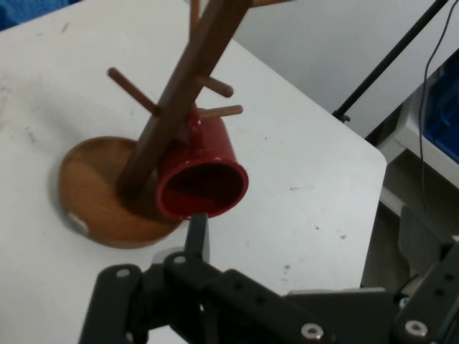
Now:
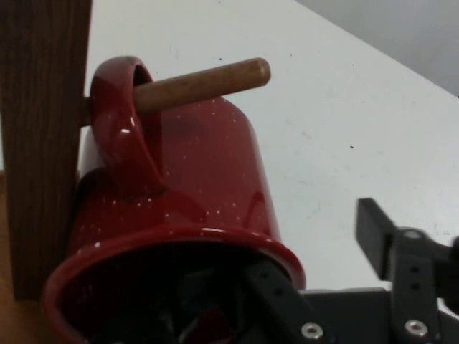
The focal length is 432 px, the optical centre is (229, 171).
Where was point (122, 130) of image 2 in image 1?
[195, 125]
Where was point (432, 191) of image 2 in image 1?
[305, 167]
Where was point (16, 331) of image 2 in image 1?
[121, 206]
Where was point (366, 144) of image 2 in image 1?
[273, 138]
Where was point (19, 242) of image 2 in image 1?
[138, 165]
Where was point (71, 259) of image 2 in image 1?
[176, 167]
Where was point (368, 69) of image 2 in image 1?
[277, 93]
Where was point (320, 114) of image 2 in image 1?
[249, 119]
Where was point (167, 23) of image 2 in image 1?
[159, 53]
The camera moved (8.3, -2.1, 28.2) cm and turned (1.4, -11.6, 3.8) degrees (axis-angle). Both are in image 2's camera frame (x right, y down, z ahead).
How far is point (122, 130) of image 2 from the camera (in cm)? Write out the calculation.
In image 1: (195, 125)
Lens distortion: small
With the camera's turn undone = (195, 125) rotated by (-1.4, 11.6, -3.8) degrees = (280, 135)
Parallax in x = 280 - 122 = 158 px
Pixels from centre = 280 - 229 = 51 px
Depth = (focal length × move right - pixels from centre × move ahead) / parallax = (432 × 8.3 - 51 × 28.2) / 158 = (3585.6 - 1438.2) / 158 = 2147.4 / 158 = 13.6 cm
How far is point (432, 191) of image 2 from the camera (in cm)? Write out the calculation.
In image 1: (305, 167)
Lens distortion: small
With the camera's turn undone = (305, 167) rotated by (-1.4, 11.6, -3.8) degrees = (400, 169)
Parallax in x = 400 - 432 = -32 px
Pixels from centre = 400 - 229 = 171 px
Depth = (focal length × move right - pixels from centre × move ahead) / parallax = (432 × 8.3 - 171 × 28.2) / (-32) = (3585.6 - 4822.2) / (-32) = -1236.6 / (-32) = 38.6 cm
